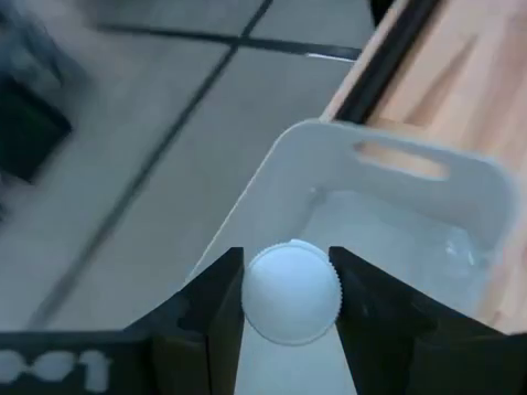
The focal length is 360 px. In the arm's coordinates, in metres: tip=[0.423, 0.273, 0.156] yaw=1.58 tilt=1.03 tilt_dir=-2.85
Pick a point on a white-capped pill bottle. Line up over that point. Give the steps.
White-capped pill bottle: pixel (289, 294)
Spot straight below the gripper: (291, 264)
Error right in the image ≈ 0.004 m
Error up in the image ≈ -0.015 m
Image right, in the arm's axes = (cos(yaw), sin(yaw)) = (cos(1.58), sin(1.58)) = (-0.009, 1.000)
Image up, in the arm's axes = (-sin(yaw), cos(yaw)) = (-1.000, -0.009)
Move = error right · image right + error up · image up = 0.004 · (-0.009, 1.000) + (-0.015) · (-1.000, -0.009) = (0.015, 0.004) m
Goal = tip + move = (0.423, 0.273) + (0.015, 0.004) = (0.438, 0.277) m
Length of the move = √(0.015² + 0.004²) = 0.016 m
Lined up before moving (within 0.02 m)? 0.016 < 0.02, so yes
